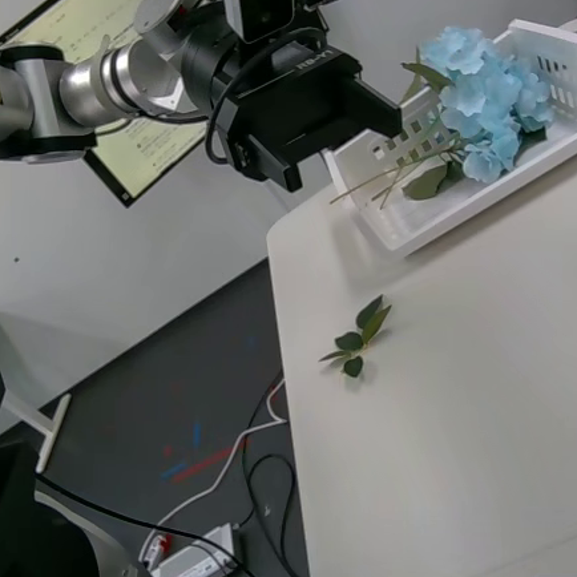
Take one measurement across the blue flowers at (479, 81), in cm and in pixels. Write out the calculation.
Physical size ~ 20.5 cm
Endpoints: (450, 28), (519, 154)
Apparent size = sqrt((519 - 450)**2 + (154 - 28)**2) = 144 px
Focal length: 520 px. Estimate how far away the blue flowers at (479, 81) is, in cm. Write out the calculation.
Depth = focal length * physical size / apparent size = 520 * 20.5 / 144 = 74.0 cm
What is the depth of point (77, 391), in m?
3.34
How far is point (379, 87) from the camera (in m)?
2.40
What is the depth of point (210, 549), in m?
1.61
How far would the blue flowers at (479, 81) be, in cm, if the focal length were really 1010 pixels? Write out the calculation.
Depth = focal length * physical size / apparent size = 1010 * 20.5 / 144 = 143.8 cm
